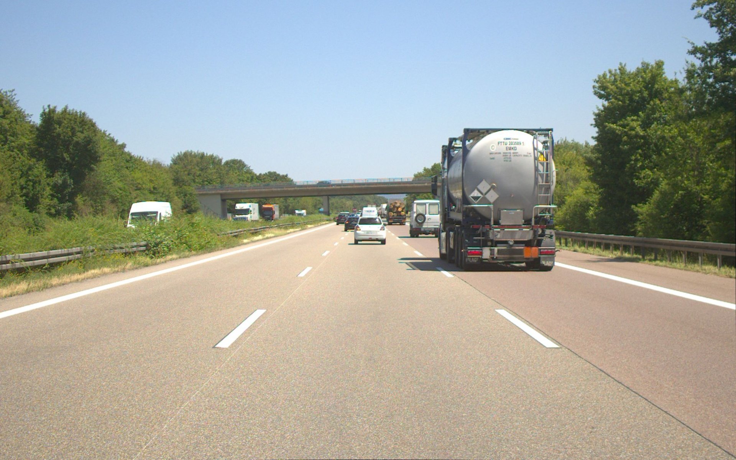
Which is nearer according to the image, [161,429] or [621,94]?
[161,429]

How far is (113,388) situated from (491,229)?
24.2m

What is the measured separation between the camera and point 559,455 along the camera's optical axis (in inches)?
331

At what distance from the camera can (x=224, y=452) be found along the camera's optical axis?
843cm

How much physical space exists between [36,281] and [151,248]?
57.2 feet

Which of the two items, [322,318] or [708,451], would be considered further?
[322,318]

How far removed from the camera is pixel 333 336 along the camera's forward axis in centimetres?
1630

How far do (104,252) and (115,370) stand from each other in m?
24.6

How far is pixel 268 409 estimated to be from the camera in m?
10.2

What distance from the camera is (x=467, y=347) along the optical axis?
1511cm

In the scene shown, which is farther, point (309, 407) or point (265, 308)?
point (265, 308)

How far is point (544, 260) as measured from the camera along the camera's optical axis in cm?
3467

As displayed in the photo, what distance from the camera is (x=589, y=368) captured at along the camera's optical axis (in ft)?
42.7

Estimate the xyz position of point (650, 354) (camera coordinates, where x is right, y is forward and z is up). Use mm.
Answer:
(3110, 14329, -1398)

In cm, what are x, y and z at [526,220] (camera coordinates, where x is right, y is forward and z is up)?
(424, 3458, 13)

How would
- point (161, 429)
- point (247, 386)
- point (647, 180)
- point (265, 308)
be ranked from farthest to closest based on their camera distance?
point (647, 180)
point (265, 308)
point (247, 386)
point (161, 429)

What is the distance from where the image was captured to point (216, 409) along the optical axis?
1018cm

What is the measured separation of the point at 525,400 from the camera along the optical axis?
10807 millimetres

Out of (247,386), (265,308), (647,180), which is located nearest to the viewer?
(247,386)

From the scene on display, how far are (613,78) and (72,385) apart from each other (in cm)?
5589

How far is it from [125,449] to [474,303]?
1432 cm

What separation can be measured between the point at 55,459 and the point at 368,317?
11.4 meters

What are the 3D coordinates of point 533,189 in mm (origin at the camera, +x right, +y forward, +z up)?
(4426, 34532, 941)
